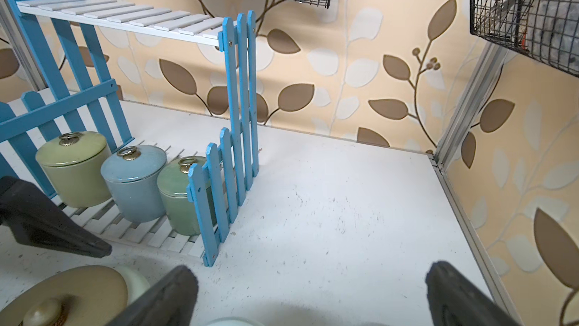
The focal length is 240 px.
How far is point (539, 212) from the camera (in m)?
0.38
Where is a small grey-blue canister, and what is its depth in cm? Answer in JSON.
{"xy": [130, 170], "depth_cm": 33.3}
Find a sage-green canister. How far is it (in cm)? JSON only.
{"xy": [70, 157], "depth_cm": 34.2}
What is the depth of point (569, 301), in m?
0.32
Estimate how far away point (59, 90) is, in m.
0.38
